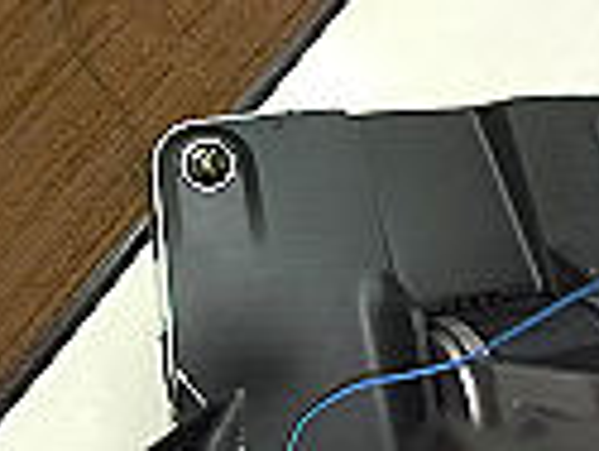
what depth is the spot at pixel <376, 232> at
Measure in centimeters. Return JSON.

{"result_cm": 45.9}

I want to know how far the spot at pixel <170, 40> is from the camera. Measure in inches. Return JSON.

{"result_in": 28.7}

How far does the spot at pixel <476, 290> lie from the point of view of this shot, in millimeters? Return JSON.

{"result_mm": 484}

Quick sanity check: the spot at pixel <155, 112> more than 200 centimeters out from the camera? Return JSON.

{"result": false}

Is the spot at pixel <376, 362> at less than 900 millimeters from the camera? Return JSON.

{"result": true}

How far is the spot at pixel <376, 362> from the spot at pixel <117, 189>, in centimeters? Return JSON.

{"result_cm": 48.9}

